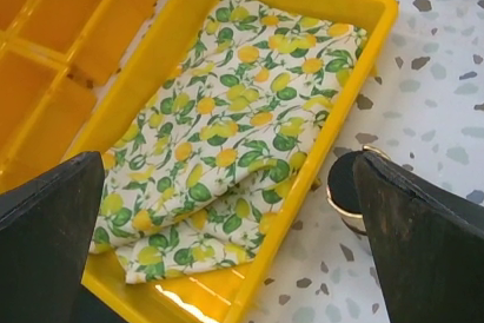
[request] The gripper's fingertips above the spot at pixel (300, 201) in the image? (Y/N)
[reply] Y
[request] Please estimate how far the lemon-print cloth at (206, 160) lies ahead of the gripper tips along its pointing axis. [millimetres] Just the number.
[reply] 153
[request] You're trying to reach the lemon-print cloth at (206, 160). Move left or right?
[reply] left
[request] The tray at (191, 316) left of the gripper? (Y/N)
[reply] Y
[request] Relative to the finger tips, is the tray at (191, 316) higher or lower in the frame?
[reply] lower
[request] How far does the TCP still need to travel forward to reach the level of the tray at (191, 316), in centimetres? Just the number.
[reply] 4.0
